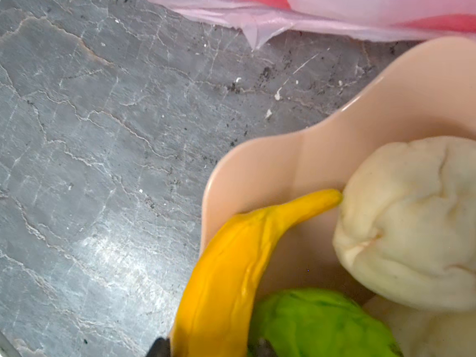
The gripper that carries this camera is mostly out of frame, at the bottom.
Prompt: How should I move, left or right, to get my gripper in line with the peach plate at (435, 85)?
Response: right

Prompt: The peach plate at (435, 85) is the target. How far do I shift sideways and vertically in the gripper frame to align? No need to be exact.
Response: right by 0.10 metres; up by 0.07 metres

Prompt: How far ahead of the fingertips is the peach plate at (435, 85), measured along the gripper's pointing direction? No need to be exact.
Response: 0.06 metres

